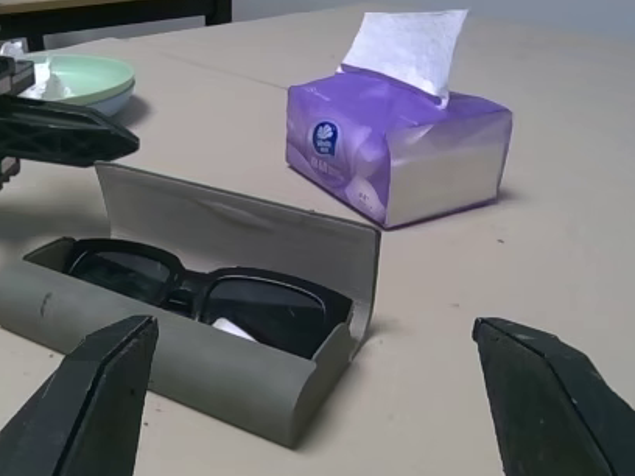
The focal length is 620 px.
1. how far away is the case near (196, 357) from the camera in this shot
22.0 cm
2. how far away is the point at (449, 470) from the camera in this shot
21.1 cm
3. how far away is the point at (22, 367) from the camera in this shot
23.5 cm
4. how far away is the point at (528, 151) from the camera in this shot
52.2 cm
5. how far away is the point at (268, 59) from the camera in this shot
77.5 cm
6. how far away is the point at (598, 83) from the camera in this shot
75.7 cm
